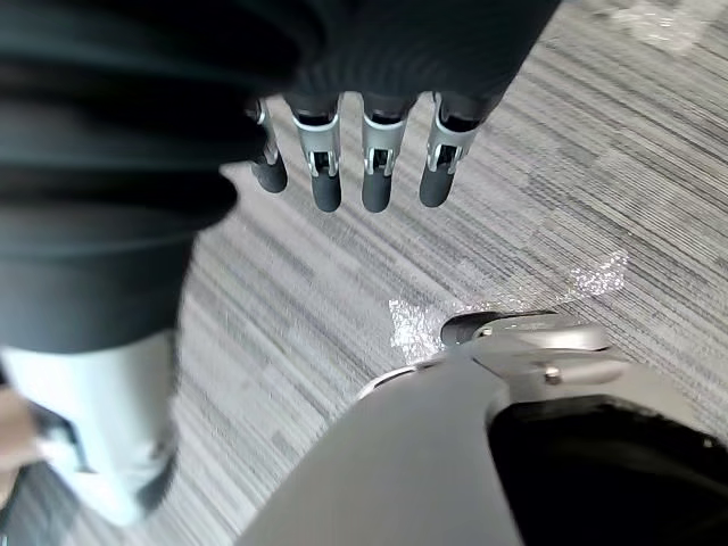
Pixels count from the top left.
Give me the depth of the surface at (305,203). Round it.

Somewhere near 64 centimetres.

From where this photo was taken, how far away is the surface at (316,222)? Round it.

Maybe 63 centimetres.

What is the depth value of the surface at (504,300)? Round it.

Somewhere near 52 centimetres.

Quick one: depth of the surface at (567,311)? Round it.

The depth is 50 centimetres.

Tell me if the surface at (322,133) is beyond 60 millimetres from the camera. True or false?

True

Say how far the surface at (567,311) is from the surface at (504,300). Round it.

Around 9 centimetres.

